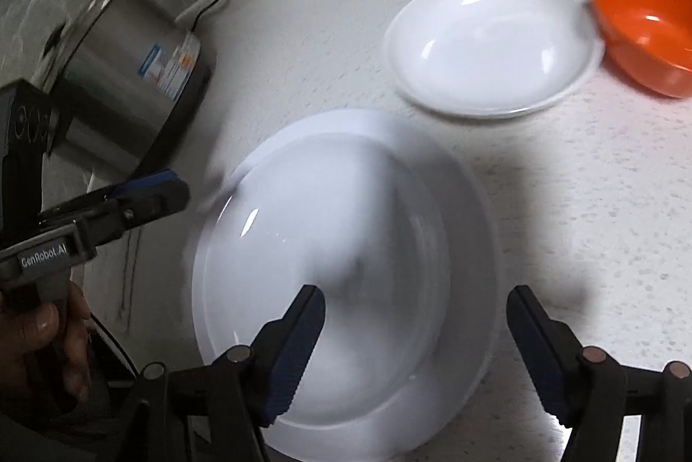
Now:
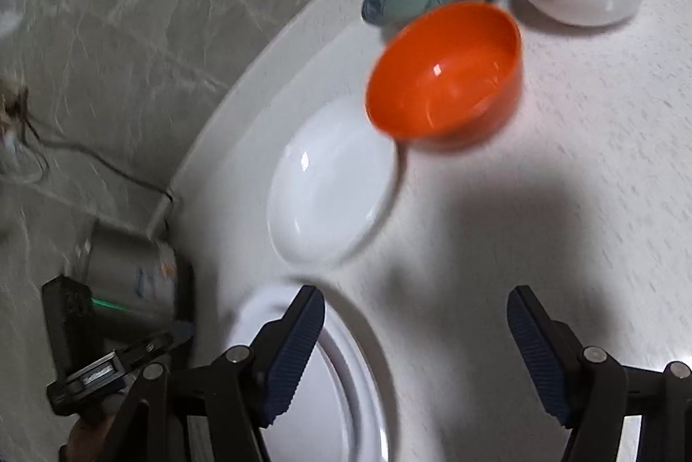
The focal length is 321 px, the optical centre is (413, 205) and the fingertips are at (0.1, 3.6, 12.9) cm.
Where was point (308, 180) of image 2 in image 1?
[457, 23]
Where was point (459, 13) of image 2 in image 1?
out of view
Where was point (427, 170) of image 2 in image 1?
[609, 88]
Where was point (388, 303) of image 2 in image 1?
[519, 191]
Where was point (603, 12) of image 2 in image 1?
out of view
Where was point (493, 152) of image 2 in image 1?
[668, 114]
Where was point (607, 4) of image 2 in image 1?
out of view
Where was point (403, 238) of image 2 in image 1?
[565, 134]
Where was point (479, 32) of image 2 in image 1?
[691, 17]
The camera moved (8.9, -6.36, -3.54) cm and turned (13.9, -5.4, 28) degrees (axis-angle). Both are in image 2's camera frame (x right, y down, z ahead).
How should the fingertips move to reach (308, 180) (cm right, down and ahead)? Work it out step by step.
Match in image 1: (457, 23)
Lens distortion: large, but it mostly cancels out here
Without the rotation = (457, 23) rotated by (-13.9, 5.4, -28) degrees = (416, 106)
Disparity in x = 416 - 308 = 108 px
Pixels from centre = 416 - 413 = 3 px
Depth = (focal length × move right - pixels from centre × move ahead) / disparity = (321 × 8.9 - 3 × (-3.54)) / 108 = (2856.9 - (-10.62)) / 108 = 2867.52 / 108 = 26.6 cm
Right of the camera ≈ -9.0 cm
Down from the camera ≈ -2.2 cm
Offset = (right, down, depth) - fingertips = (-9.0, -2.2, 26.6) - (0.1, 3.6, 12.9) = (-9.1, -5.8, 13.7) cm
Between the fingers? no
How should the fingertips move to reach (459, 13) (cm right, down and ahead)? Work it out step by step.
Match in image 1: out of view, so can't triangulate
Depth ≈ 19.5 cm
Right of the camera ≈ 3.3 cm
Down from the camera ≈ -13.5 cm
Offset = (right, down, depth) - fingertips = (3.3, -13.5, 19.5) - (0.1, 3.6, 12.9) = (3.2, -17.1, 6.6) cm
Between the fingers? no
